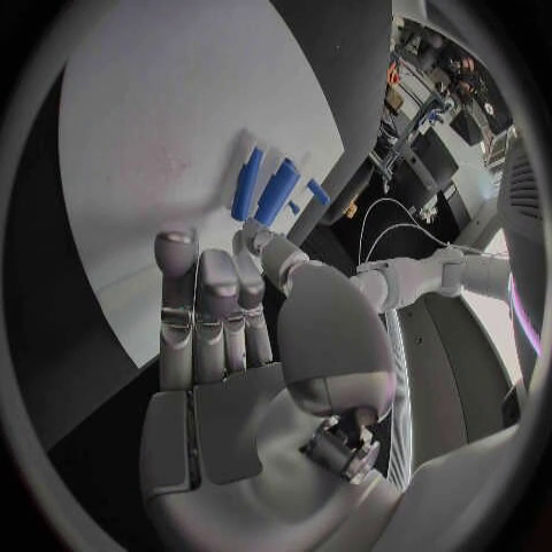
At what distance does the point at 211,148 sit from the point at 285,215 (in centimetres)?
20.9

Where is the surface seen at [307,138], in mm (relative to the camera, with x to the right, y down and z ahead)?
(44, -133, 158)

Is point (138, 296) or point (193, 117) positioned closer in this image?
point (193, 117)

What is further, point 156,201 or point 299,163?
point 299,163

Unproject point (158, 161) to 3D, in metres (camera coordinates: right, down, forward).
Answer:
(-0.067, -0.054, 0.068)

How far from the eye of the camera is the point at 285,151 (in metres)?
0.149

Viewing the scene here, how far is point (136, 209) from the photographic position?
76 mm

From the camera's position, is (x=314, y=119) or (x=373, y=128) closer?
(x=314, y=119)

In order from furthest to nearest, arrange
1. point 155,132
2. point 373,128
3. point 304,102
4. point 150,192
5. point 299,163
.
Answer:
1. point 373,128
2. point 299,163
3. point 304,102
4. point 150,192
5. point 155,132

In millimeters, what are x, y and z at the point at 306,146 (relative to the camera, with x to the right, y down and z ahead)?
(44, -131, 168)

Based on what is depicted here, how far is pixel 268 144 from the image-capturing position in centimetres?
12.5

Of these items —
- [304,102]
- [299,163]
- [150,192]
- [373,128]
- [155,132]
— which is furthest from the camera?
[373,128]

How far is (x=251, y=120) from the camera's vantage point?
94 millimetres

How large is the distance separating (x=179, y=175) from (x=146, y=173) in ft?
0.079

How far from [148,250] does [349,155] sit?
17.61 inches

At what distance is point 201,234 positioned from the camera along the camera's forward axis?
146 millimetres

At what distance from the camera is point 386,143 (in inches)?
56.10

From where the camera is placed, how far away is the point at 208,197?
12.2cm

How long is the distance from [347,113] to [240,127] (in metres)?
0.200

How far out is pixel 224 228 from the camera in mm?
172

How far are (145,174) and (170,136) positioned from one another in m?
0.023

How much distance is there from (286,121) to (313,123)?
0.162 feet

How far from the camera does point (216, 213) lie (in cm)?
14.4
